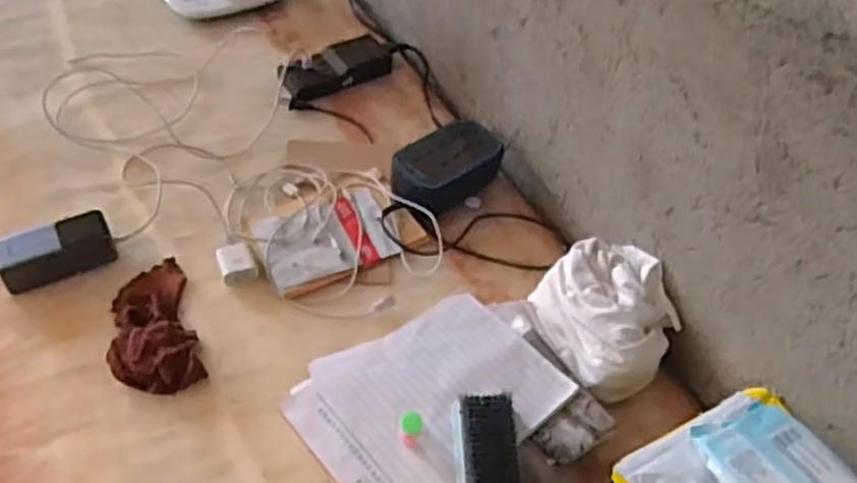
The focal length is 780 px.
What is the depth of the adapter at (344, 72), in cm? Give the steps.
Endpoints: (284, 87), (392, 51)
Real size ≈ 17.6 cm
Size in the image = √((392 - 284)² + (87 - 51)²) = 114 px
Distance = focal length × real size / size in the image = 780 × 17.6 / 114 = 120.4 cm
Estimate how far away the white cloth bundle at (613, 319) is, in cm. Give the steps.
Endpoints: (557, 260), (656, 374)
Real size ≈ 17.3 cm
Size in the image = √((656 - 557)² + (374 - 260)²) = 151 px
Distance = focal length × real size / size in the image = 780 × 17.3 / 151 = 89.4 cm
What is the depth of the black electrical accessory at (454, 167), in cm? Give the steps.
Endpoints: (395, 194), (499, 140)
Real size ≈ 15.7 cm
Size in the image = √((499 - 395)² + (194 - 140)²) = 117 px
Distance = focal length × real size / size in the image = 780 × 15.7 / 117 = 104.7 cm
